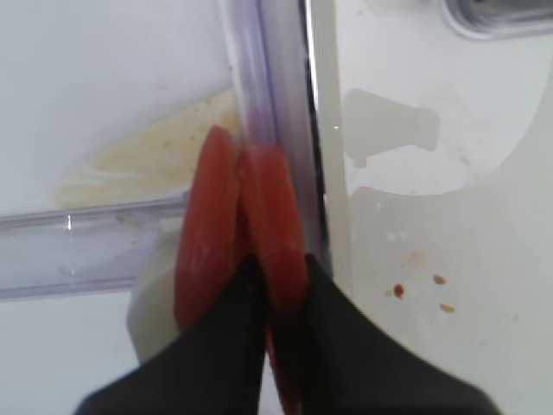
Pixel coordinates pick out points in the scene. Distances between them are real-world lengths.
> I'd like to know the distance between pixel (345, 343) and pixel (21, 80). Answer in a sentence.
A straight line from pixel (345, 343) to pixel (21, 80) would be 126 mm long.
> Verify: the thin round red tomato slices at (275, 220) has smaller depth from the camera than pixel (345, 343).
No.
> Pixel (226, 92) — depth? Answer in a sentence.
In this image, the depth of pixel (226, 92) is roughly 134 mm.
